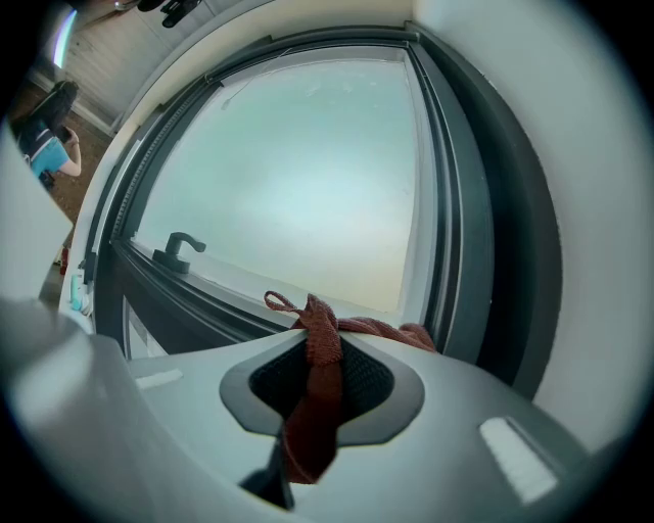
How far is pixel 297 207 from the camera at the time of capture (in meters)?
0.21

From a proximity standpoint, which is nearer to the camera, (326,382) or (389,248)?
(326,382)

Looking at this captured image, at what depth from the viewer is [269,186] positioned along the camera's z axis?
22.4cm

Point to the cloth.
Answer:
(316,400)

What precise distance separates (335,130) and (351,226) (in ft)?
0.60

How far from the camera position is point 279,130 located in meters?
0.25

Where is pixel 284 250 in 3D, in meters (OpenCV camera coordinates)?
(-0.056, -0.008, 0.200)

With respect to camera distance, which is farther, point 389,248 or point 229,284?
point 229,284

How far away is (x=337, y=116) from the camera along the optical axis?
229 mm

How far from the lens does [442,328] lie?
8.7 centimetres

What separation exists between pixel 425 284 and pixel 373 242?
0.255ft

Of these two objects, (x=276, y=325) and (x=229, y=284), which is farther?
(x=229, y=284)

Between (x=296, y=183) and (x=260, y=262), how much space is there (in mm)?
127

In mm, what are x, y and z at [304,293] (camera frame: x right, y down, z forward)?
(-28, 46, 186)

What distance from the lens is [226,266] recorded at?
0.21 metres

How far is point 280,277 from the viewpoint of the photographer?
0.20 m

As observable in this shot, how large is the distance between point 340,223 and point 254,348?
16.4cm

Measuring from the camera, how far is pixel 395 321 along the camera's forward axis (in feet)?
0.52
